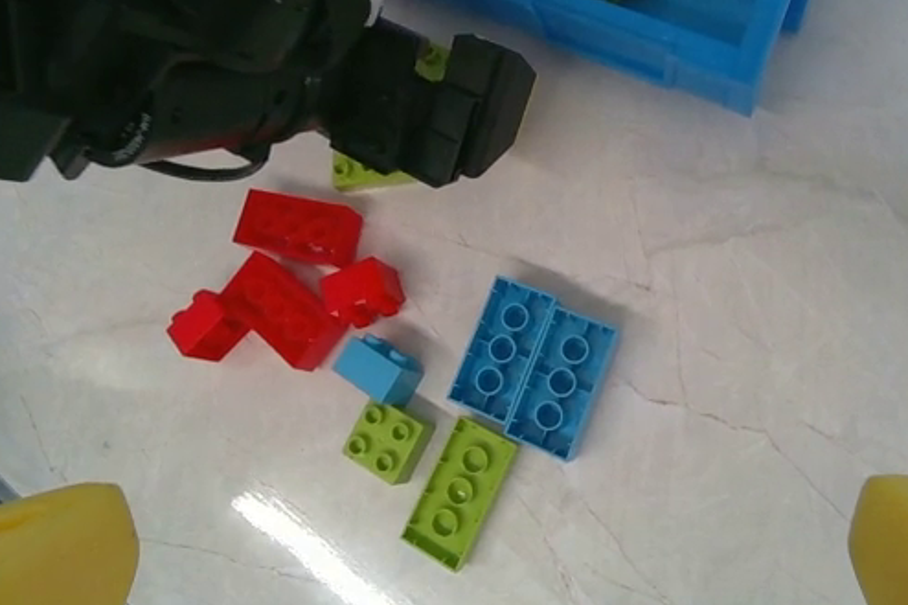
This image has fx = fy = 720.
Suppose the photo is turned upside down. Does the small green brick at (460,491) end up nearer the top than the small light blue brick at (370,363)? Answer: Yes
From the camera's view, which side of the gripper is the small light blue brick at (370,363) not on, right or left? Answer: Right
